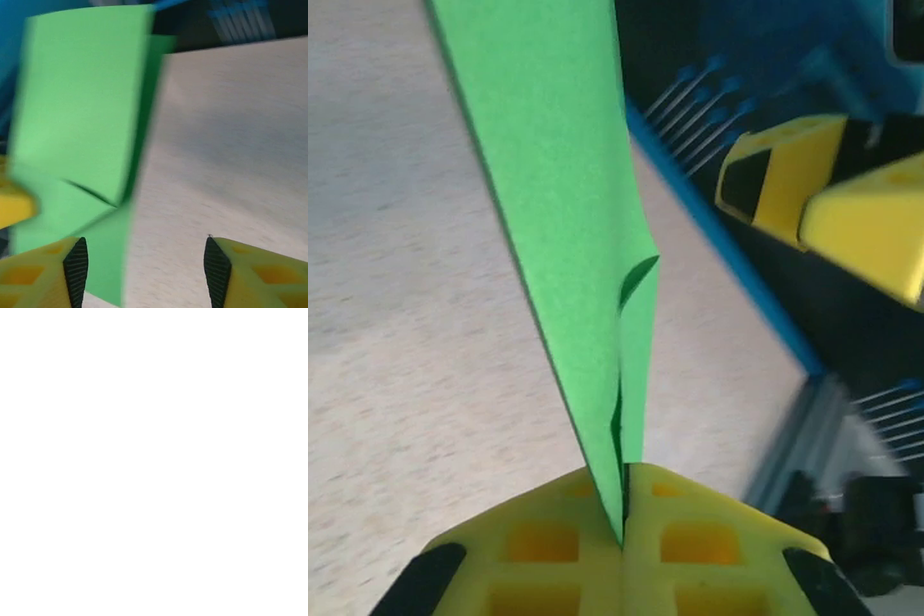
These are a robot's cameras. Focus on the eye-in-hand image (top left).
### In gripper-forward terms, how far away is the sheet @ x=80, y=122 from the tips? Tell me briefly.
Along the tool axis, the sheet @ x=80, y=122 sits beyond the tool tip by 7.8cm.

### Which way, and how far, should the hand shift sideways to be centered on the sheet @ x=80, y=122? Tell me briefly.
Lining my fingers up with the sheet @ x=80, y=122 takes a sideways move of 3.9cm left.

